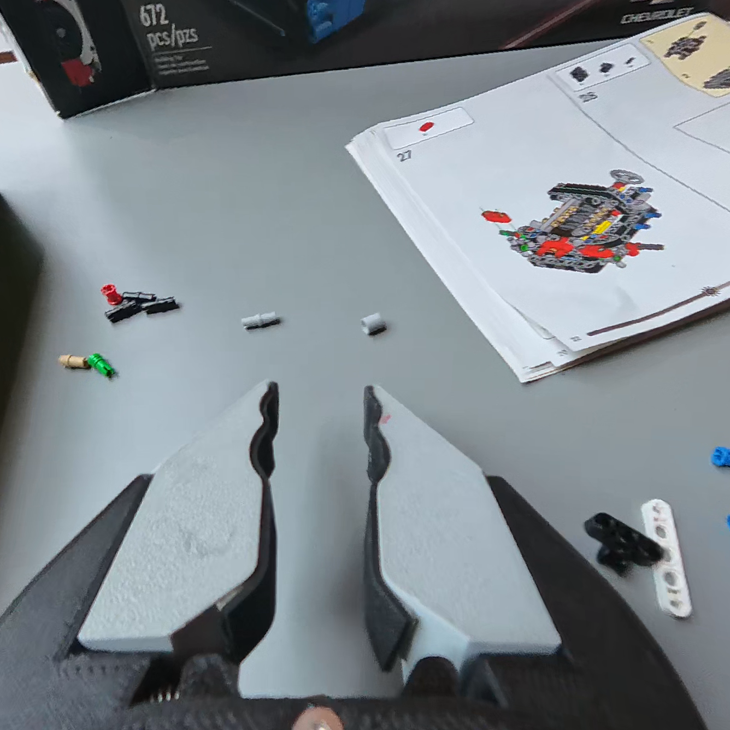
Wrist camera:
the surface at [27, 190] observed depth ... 271 mm
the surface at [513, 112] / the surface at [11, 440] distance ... 330 mm
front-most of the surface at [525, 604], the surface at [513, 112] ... The surface at [525, 604]
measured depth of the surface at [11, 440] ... 176 mm
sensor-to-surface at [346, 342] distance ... 209 mm
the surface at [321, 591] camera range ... 147 mm
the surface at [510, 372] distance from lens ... 202 mm
